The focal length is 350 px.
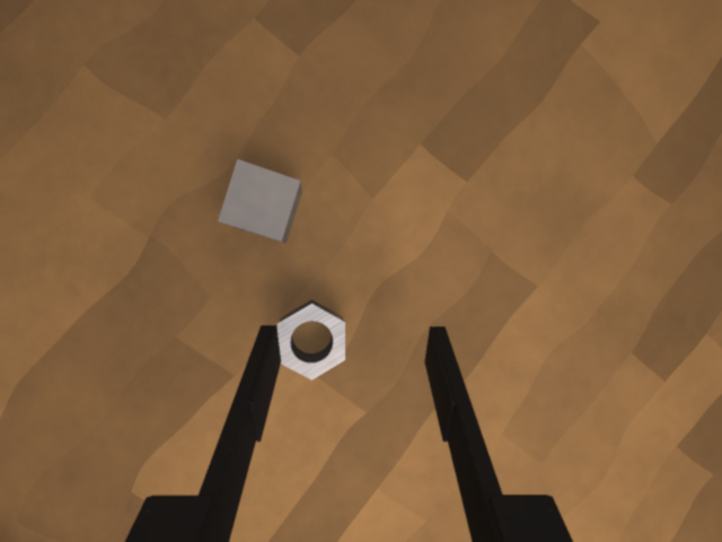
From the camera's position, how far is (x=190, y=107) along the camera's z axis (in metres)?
0.173

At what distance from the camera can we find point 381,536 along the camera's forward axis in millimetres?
196

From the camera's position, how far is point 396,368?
0.634 ft

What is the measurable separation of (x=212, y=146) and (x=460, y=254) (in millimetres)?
141

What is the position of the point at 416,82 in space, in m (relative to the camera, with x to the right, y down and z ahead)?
(0.030, -0.100, 0.188)

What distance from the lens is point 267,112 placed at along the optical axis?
17.8cm

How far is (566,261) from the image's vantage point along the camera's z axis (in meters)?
0.204

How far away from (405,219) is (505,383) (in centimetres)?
11.0

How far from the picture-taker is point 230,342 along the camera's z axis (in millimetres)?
180

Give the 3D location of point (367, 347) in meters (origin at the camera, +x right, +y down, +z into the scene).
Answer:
(0.003, 0.041, 0.190)

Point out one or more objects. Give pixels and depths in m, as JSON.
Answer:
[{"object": "cube", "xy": [261, 201], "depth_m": 0.152}, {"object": "nut", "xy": [316, 359], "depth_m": 0.174}]

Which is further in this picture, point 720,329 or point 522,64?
point 720,329

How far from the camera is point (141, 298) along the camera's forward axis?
174mm

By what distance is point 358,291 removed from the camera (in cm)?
18.8

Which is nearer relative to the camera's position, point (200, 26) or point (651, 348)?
point (200, 26)

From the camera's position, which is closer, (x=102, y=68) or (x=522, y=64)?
(x=102, y=68)

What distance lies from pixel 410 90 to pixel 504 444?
0.673ft

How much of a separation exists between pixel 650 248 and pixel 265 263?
22.5cm
